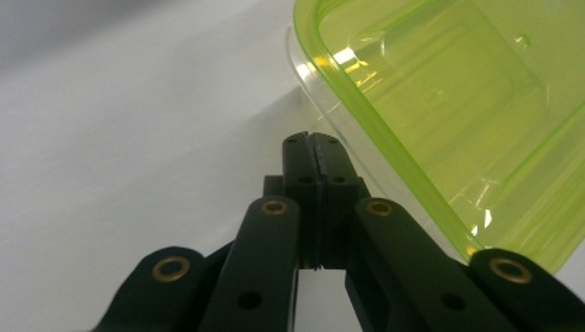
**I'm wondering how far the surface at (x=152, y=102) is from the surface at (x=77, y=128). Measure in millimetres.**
28 millimetres.

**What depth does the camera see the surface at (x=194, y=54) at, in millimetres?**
133 millimetres.

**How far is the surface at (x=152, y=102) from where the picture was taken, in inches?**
4.9 inches.

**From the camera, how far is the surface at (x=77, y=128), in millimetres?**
117 millimetres.

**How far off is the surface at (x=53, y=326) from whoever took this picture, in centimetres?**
10.2 centimetres.

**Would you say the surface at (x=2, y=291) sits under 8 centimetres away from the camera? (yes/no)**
No.

